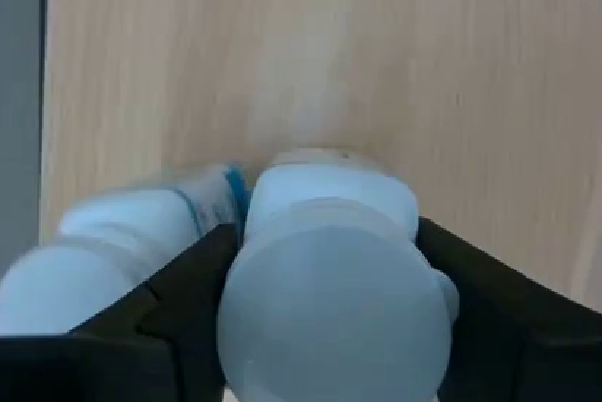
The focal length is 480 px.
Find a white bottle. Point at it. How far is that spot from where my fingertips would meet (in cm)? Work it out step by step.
Where the fingertips would meet: at (315, 246), depth ≈ 11.0 cm
White bottle: at (341, 306), depth ≈ 7.5 cm
Ahead = object depth - fingertip depth = 7.5 - 11.0 = -3.5 cm
Right of the fingertips ≈ 0.1 cm
Down from the fingertips ≈ 0.4 cm
Distance = √(ahead² + right² + down²) = √((-3.5)² + 0.1² + 0.4²) = 3.5 cm
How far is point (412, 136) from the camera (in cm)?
15.6
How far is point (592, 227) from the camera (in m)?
0.283
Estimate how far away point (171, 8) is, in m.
0.166
